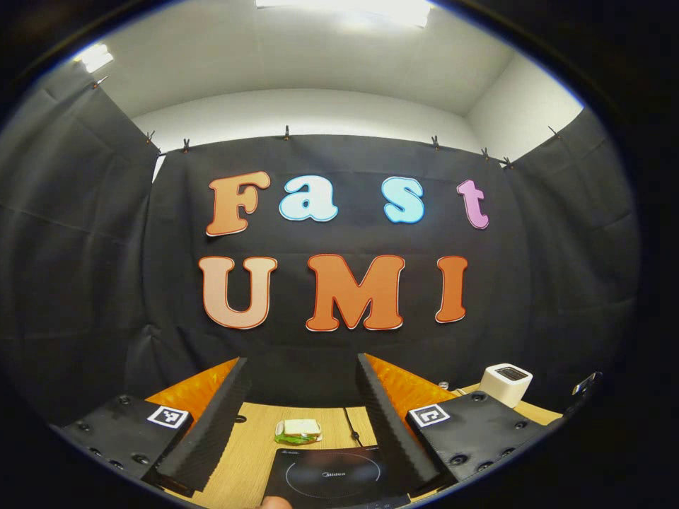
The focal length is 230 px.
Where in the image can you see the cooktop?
(333, 477)

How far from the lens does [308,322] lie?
2.539 ft

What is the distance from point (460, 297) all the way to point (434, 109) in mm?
2789

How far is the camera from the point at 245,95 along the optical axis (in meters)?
1.873

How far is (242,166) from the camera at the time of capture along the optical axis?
87.1cm

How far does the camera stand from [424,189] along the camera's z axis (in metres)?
0.909

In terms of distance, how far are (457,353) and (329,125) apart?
91.85 inches

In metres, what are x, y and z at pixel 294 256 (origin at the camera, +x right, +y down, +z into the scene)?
(-0.162, 0.010, 0.806)

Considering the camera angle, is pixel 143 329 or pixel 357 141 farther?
pixel 357 141

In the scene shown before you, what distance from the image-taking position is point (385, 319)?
0.809 metres

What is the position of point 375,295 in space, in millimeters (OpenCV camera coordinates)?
(135, 171, 814)

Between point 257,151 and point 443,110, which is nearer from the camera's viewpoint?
point 257,151

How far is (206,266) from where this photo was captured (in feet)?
2.474

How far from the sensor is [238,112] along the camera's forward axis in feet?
6.029

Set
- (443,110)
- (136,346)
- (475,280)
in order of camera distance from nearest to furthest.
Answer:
(136,346) < (475,280) < (443,110)

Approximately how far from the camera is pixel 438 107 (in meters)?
2.180

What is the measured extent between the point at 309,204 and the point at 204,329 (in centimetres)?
70.4

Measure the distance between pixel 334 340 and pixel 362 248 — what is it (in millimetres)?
397
